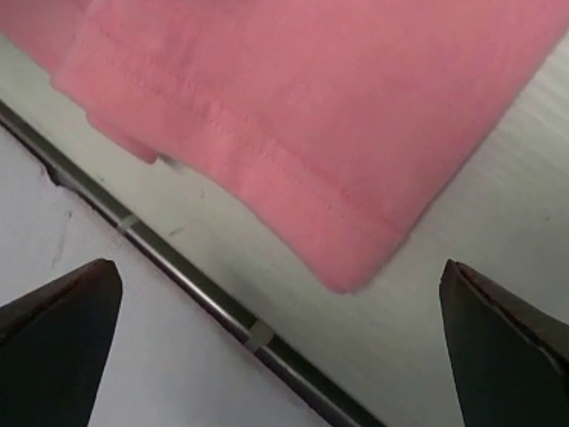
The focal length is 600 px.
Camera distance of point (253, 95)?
roughly 18.4 centimetres
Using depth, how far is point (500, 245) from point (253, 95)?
roughly 8.5 centimetres
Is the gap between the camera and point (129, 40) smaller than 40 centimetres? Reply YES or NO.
YES
